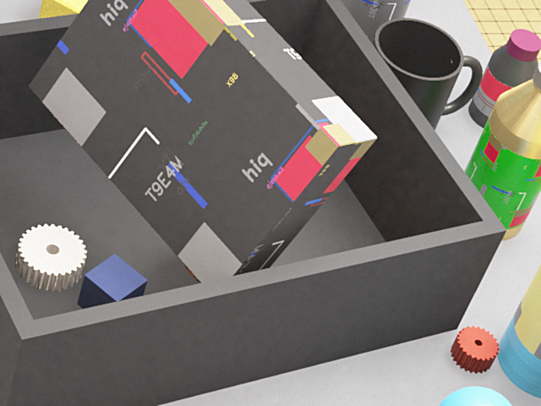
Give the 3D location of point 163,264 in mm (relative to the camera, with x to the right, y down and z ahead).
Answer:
(-85, 49, 1368)

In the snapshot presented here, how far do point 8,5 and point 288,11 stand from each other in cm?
26.3

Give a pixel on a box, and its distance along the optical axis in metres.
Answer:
(203,124), 1.239 metres

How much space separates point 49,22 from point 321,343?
1.088 ft

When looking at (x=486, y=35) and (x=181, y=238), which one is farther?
(x=486, y=35)

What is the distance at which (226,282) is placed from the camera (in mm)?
1210

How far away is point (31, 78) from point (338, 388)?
35.0cm

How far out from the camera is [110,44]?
1.272 m

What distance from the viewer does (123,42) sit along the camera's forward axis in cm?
126.6

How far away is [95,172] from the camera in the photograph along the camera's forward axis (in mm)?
1421

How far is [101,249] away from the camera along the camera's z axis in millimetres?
1362

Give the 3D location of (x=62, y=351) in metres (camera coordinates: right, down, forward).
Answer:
(-0.141, 0.100, 1.161)

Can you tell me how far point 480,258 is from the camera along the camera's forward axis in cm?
133.3

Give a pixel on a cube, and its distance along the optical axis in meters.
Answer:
[111,283], 1.294 meters

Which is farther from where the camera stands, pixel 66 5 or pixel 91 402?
pixel 66 5

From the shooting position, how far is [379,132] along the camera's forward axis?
142.7 centimetres

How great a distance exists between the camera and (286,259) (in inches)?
55.34

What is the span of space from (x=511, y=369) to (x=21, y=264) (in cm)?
39.7

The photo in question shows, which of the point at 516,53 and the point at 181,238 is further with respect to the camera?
the point at 516,53
